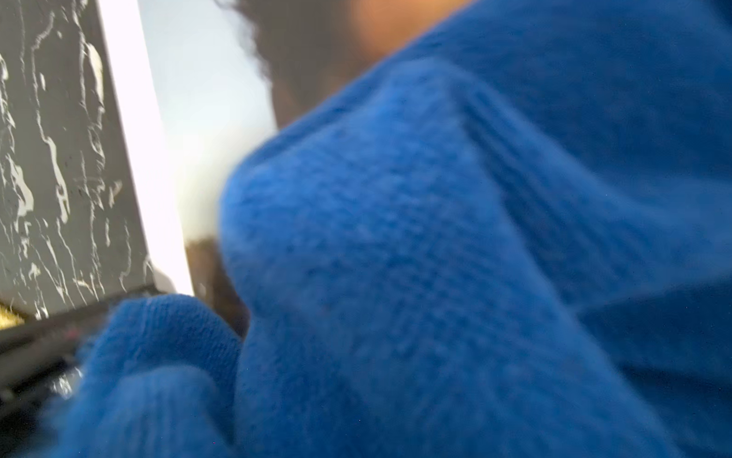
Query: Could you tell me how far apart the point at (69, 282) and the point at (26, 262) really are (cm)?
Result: 6 cm
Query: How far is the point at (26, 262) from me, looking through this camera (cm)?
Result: 20 cm
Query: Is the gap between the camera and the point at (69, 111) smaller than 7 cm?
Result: no
